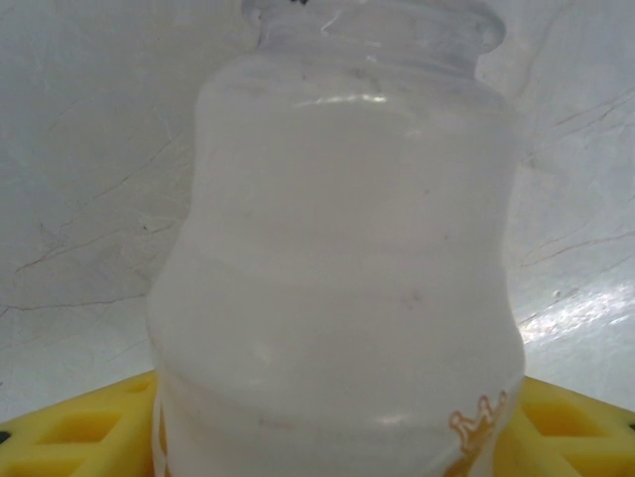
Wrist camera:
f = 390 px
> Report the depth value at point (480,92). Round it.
Looks like 5 in.
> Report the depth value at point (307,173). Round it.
Looks like 5 in.
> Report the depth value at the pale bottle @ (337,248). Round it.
Looks like 5 in.
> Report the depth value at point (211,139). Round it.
Looks like 5 in.
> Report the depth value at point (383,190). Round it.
Looks like 5 in.
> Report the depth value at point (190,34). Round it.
Looks like 5 in.
